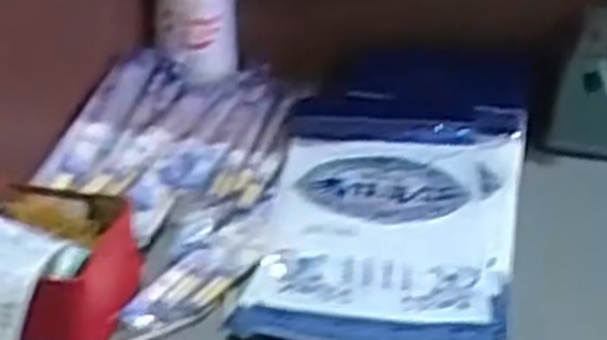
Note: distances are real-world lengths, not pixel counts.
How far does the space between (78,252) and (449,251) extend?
0.798 feet

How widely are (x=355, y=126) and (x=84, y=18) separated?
0.853 ft

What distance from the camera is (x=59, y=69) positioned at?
0.93 metres

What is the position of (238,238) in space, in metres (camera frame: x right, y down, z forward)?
(-0.045, 0.047, 0.716)

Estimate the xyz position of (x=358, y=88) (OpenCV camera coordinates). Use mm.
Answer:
(48, -71, 900)

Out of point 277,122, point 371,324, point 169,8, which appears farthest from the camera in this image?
point 169,8

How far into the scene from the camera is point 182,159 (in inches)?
31.31

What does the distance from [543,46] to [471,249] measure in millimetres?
277

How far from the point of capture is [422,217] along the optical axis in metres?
0.71

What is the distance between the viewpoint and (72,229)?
65.6cm

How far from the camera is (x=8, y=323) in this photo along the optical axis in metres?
0.57

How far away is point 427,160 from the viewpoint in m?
0.81

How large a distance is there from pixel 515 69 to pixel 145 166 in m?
0.35

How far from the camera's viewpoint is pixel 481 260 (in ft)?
2.31

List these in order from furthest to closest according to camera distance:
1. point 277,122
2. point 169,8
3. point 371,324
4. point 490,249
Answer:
point 169,8, point 277,122, point 490,249, point 371,324

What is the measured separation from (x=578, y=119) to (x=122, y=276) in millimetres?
423

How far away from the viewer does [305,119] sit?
86.4 centimetres

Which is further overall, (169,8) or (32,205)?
(169,8)

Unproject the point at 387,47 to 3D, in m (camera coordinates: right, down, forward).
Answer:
(0.081, -0.118, 0.989)

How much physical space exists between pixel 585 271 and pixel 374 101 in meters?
0.23

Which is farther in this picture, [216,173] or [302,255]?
[216,173]

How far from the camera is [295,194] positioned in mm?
749

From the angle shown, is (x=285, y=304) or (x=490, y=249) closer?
(x=285, y=304)
